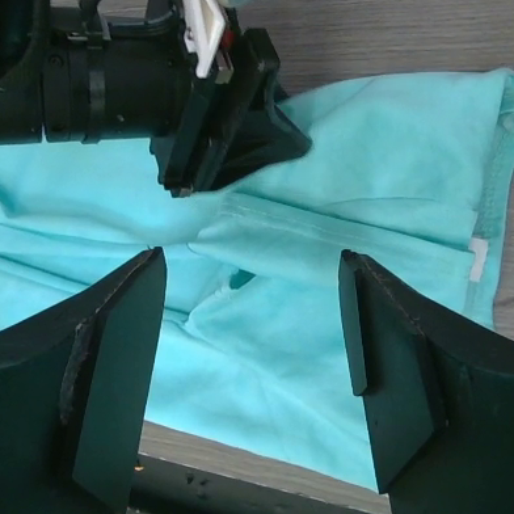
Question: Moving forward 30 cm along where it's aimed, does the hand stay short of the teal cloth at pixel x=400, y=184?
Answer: nope

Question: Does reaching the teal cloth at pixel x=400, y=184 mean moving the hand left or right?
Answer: right

